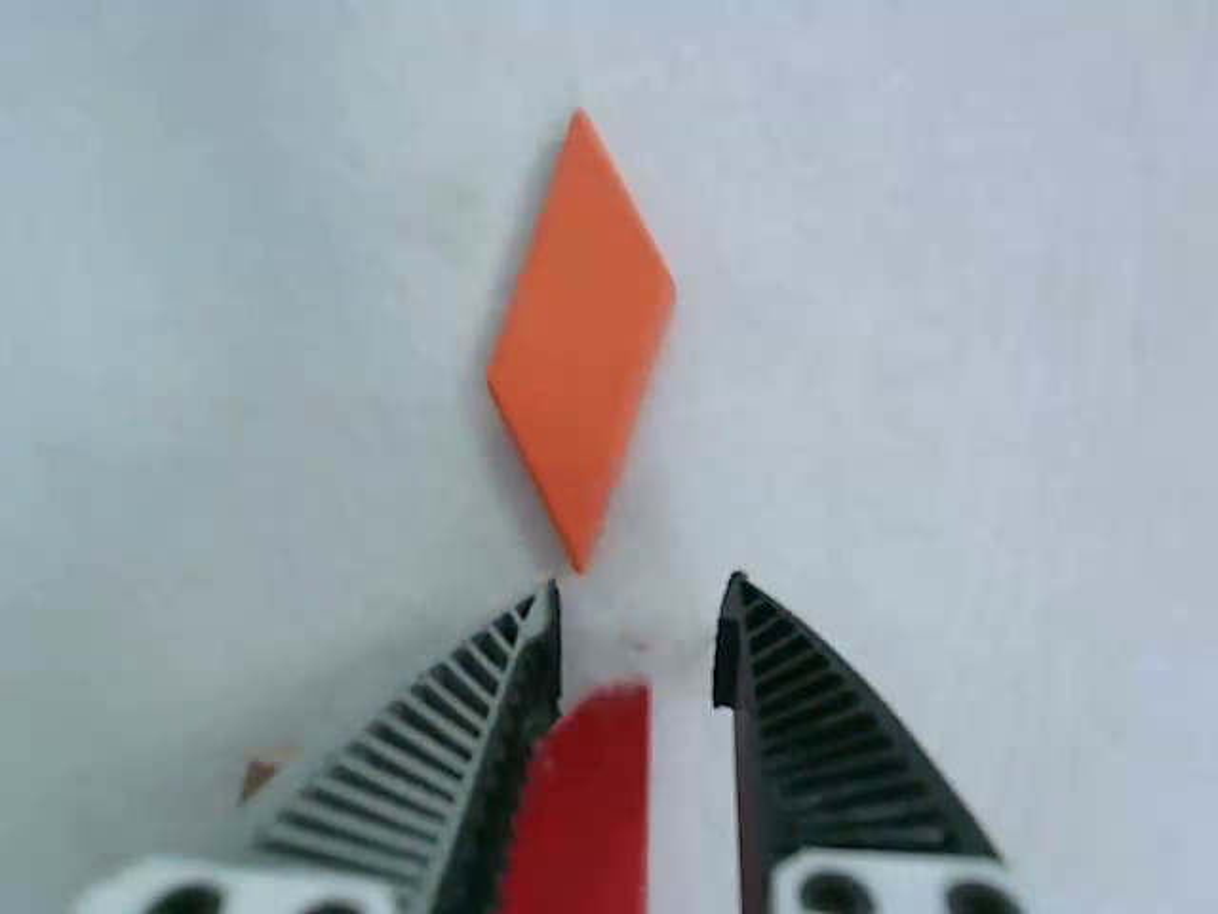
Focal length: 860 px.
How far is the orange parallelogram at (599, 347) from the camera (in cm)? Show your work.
True span: about 2.8 cm
Edges: (504, 317), (655, 366)
Span in the image = sqrt((655 - 504)^2 + (366 - 317)^2) = 159 px
Depth = focal length * true span / span in the image = 860 * 2.8 / 159 = 15.1 cm
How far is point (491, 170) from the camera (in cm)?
15.5
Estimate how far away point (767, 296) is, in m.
0.15
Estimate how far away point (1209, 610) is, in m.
0.14
